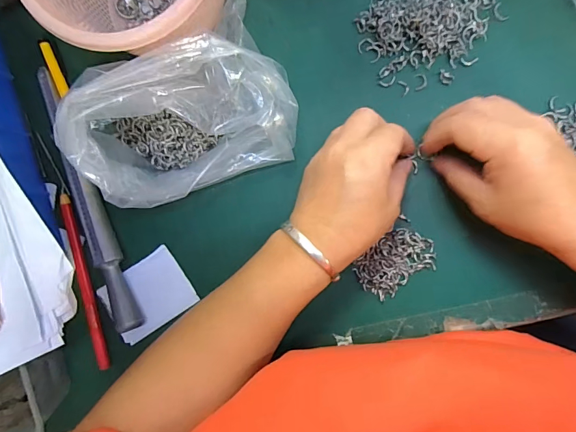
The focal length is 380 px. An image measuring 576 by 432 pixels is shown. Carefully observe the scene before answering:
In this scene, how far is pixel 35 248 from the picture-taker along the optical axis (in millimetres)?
251

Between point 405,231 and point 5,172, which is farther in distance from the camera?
point 405,231

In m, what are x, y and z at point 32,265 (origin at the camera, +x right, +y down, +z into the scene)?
(-0.162, 0.031, 0.249)

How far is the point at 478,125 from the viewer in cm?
23.4

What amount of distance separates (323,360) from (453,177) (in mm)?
157

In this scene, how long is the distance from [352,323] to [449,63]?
22.8 centimetres

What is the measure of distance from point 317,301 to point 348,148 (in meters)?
0.13

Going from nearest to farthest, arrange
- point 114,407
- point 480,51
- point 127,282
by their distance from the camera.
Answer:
point 114,407 < point 480,51 < point 127,282

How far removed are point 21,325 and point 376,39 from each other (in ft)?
1.08

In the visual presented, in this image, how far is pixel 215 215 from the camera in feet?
1.11

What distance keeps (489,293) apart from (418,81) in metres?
0.18

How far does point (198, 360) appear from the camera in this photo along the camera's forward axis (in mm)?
244

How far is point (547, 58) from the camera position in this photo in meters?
0.29

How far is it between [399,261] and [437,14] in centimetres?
19.9

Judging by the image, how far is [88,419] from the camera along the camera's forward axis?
9.65 inches

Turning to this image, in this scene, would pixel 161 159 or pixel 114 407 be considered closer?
pixel 114 407

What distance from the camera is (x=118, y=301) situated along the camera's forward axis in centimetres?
33.0

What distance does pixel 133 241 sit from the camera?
34.1cm

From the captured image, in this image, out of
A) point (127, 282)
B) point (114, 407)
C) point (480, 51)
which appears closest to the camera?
point (114, 407)

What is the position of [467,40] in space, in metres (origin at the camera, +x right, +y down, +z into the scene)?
(0.144, -0.140, 0.296)

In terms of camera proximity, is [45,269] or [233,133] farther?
[233,133]

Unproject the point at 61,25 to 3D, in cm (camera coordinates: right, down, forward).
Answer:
(-14.9, -12.6, 25.7)

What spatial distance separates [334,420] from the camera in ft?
0.60
